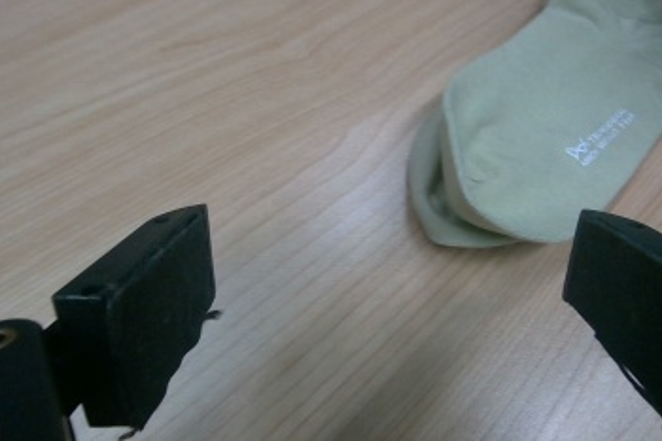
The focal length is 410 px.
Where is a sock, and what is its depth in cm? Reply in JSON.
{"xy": [555, 137], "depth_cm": 17.5}
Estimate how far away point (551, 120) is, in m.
0.179
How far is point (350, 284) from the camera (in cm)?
14.2
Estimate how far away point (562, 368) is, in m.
0.131
